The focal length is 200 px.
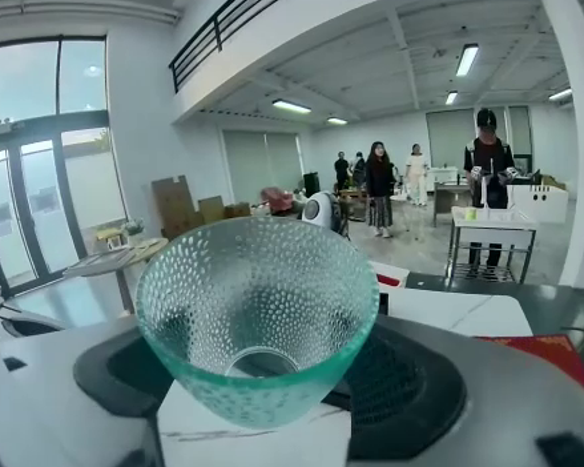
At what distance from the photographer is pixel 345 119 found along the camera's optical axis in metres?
5.47

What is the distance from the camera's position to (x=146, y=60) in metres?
2.37

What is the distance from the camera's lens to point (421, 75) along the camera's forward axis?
2960 mm

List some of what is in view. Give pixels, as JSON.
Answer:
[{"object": "cup", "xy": [258, 313]}]

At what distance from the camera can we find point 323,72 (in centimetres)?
277.9

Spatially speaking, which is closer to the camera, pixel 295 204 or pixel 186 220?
pixel 186 220

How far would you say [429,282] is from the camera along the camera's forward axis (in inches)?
71.22

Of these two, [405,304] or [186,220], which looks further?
[186,220]

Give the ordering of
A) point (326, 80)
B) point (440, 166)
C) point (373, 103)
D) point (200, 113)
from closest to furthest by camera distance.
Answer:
point (326, 80), point (200, 113), point (373, 103), point (440, 166)

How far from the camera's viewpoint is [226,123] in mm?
4033

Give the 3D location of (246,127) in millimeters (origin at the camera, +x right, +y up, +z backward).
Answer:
(-1072, 2649, -4479)

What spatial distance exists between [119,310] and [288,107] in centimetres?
419.7

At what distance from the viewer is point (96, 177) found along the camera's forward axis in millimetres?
2360

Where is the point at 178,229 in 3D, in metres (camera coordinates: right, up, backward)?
(-2.061, 0.044, -3.315)

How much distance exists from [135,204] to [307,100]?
163.00 inches

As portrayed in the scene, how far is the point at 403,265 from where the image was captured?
2.36m

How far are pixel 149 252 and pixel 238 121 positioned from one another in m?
4.39

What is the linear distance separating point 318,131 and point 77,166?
6.44m
